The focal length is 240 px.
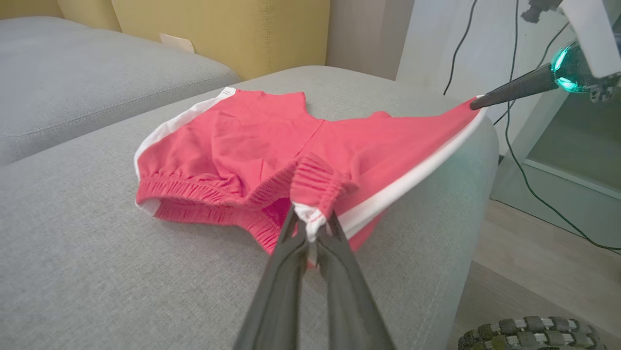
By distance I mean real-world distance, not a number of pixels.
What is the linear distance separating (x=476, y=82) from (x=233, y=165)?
0.961 meters

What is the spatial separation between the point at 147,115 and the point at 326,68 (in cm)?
43.4

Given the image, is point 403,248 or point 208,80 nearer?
point 403,248

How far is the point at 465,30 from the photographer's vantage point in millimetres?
771

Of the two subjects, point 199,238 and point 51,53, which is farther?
point 51,53

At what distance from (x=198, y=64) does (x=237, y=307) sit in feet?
2.296

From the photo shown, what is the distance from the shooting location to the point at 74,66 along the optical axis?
57.8cm

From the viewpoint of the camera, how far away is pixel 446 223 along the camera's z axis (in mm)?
247

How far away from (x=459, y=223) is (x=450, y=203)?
0.082 feet

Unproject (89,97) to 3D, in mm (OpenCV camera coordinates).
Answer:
(-466, -186, 478)

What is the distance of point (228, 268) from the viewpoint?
7.00 inches

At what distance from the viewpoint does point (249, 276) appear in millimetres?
176

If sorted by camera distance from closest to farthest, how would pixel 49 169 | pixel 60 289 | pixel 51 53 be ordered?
pixel 60 289 < pixel 49 169 < pixel 51 53

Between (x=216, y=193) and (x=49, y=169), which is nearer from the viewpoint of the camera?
(x=216, y=193)

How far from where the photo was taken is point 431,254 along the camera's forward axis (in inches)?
8.59

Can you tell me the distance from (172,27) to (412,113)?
100.7cm

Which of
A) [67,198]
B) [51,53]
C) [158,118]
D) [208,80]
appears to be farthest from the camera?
[51,53]

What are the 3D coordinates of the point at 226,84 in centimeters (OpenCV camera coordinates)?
(-23.3, -28.2, 65.6)

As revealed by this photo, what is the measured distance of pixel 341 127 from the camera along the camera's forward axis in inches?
11.82

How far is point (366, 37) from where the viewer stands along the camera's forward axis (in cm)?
77.3

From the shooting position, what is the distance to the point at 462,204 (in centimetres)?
26.9

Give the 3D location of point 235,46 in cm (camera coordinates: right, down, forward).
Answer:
(-23.5, -43.3, 73.1)

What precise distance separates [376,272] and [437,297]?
55 millimetres
